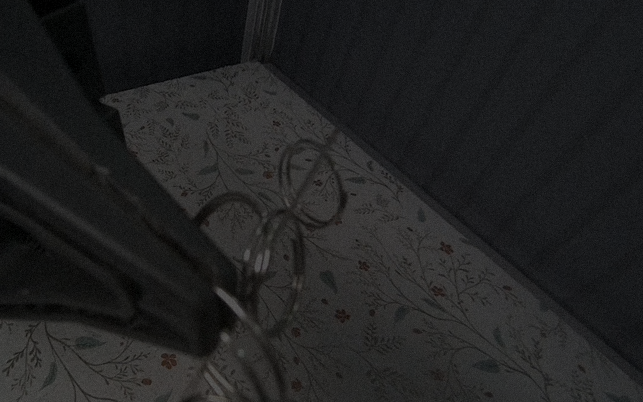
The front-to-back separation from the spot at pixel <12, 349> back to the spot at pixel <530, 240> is 30.2 cm.
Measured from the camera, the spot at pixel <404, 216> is 60.8 cm away.
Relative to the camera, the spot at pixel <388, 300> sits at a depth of 49.5 cm.
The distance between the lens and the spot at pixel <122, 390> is 31.9 cm.
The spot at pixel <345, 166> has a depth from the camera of 65.5 cm.
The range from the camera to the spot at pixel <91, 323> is 6.4 cm.
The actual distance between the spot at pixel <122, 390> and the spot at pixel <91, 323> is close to 32.5 cm.
